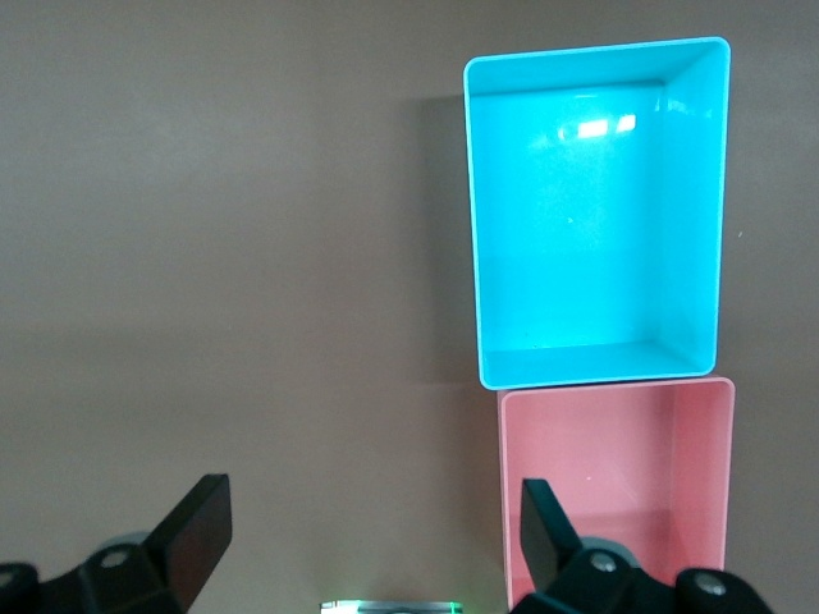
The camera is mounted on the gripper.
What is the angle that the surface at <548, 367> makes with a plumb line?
4 deg
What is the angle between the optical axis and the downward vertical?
11 deg
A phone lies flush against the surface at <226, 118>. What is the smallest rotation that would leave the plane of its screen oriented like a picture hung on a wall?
90 deg
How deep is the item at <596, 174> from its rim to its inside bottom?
10.0 cm
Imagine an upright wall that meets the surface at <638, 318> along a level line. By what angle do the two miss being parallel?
90 deg
